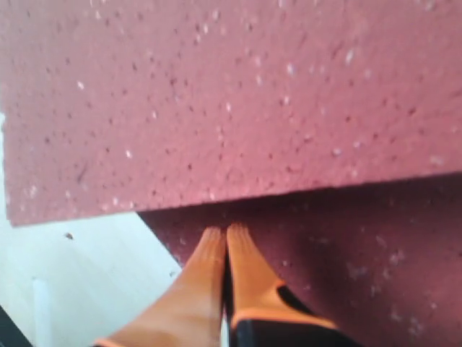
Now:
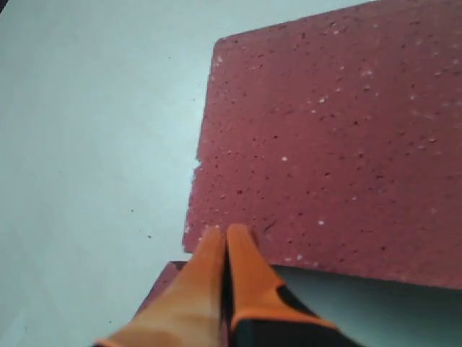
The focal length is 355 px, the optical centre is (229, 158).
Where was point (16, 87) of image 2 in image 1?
out of view
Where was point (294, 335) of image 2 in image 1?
on the gripper
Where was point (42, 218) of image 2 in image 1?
out of view
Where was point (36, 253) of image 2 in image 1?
out of view
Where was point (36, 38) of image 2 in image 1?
out of view
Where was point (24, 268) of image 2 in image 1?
out of view
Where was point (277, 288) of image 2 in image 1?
on the gripper
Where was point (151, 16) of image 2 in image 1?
out of view
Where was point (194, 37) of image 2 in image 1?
out of view
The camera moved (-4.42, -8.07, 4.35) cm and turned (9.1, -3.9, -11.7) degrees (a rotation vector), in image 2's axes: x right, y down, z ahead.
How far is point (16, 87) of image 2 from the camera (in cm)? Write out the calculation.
In image 1: out of view, so can't triangulate
Depth by eye ≈ 41.3 cm
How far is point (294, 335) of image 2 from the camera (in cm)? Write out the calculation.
In image 1: it moves with the camera, so can't triangulate
Depth by eye ≈ 6.2 cm
